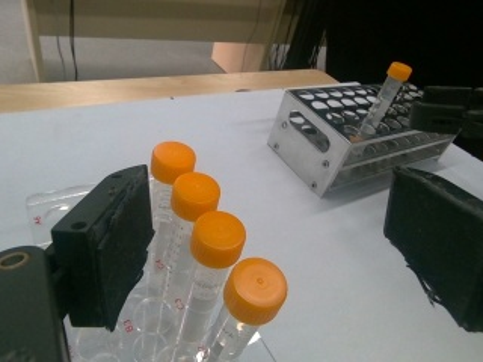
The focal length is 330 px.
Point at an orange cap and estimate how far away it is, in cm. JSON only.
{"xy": [255, 282], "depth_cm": 11.2}
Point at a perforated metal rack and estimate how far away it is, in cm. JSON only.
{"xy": [334, 159], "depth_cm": 32.2}
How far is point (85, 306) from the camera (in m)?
0.067
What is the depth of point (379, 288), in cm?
27.5
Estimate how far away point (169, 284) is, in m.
0.161
